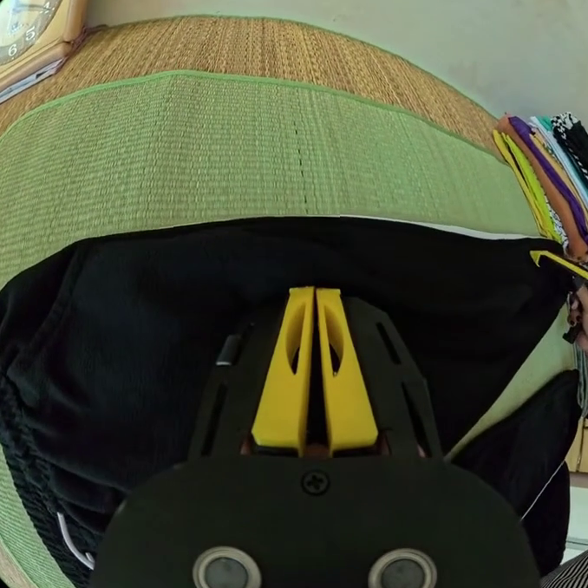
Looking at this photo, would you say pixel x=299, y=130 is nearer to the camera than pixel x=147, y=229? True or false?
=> False
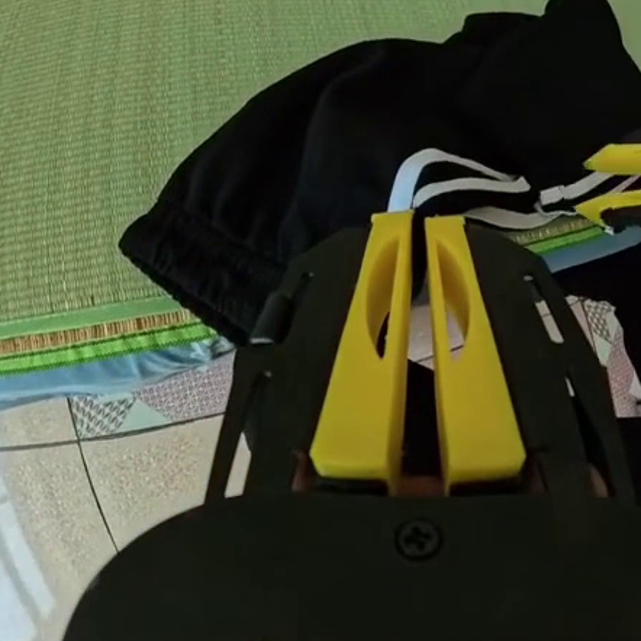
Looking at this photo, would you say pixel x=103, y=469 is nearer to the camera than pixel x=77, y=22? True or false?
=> False
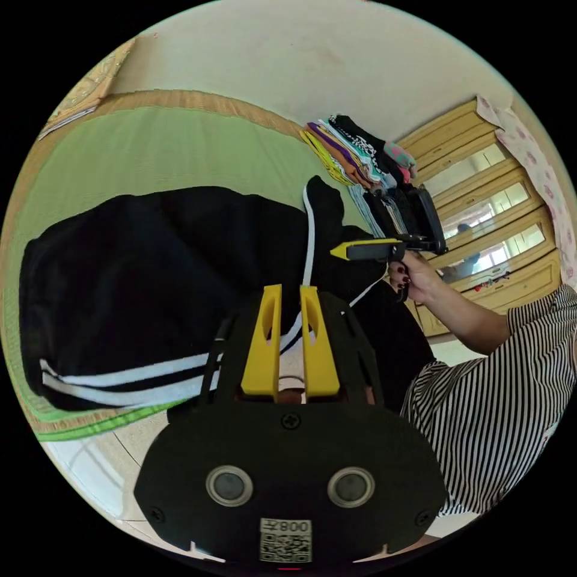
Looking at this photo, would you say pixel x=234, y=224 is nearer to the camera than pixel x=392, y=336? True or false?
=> True
